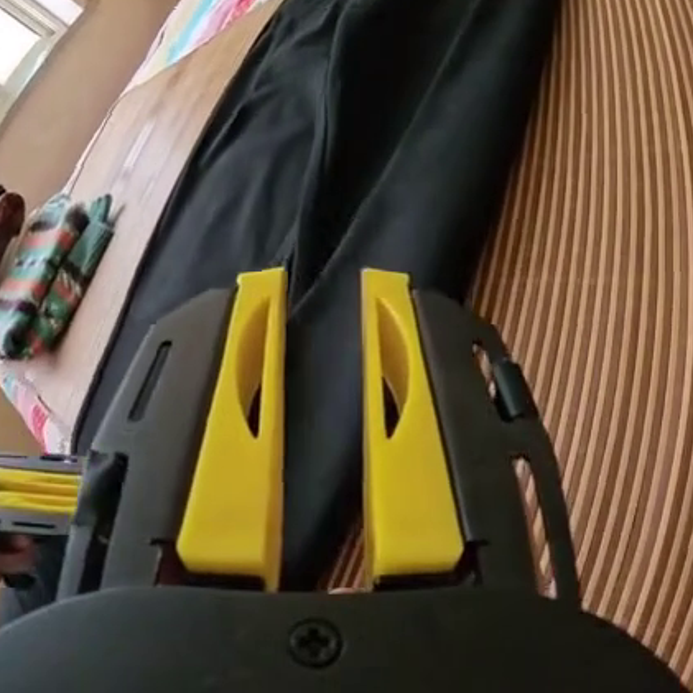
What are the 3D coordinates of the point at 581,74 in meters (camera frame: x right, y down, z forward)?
(0.178, -0.193, 0.278)

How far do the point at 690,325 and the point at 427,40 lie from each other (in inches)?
13.64

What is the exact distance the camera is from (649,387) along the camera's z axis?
202mm

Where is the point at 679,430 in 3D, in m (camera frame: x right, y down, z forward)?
(0.157, 0.044, 0.187)

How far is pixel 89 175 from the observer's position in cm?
103.4

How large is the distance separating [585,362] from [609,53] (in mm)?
237

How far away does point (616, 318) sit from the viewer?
0.729 ft

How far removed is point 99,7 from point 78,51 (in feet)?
0.789

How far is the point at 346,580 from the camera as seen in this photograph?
0.254 metres

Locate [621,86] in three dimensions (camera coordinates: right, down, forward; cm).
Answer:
(19.4, -17.2, 25.5)

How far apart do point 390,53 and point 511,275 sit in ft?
0.875

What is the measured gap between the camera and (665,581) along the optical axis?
0.547 ft

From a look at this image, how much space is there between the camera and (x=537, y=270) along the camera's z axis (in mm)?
261

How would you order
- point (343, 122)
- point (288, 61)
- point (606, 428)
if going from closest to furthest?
point (606, 428)
point (343, 122)
point (288, 61)

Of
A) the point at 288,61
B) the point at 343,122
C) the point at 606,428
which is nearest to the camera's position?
the point at 606,428

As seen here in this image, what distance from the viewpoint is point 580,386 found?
0.224 m

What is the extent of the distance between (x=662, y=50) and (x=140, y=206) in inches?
28.82

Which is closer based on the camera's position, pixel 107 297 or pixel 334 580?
pixel 334 580

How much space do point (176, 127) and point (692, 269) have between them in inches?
31.89

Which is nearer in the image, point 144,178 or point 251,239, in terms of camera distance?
point 251,239

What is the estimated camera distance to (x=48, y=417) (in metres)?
0.618

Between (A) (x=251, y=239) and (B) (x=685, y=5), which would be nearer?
(B) (x=685, y=5)

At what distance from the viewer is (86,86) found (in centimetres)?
148.1
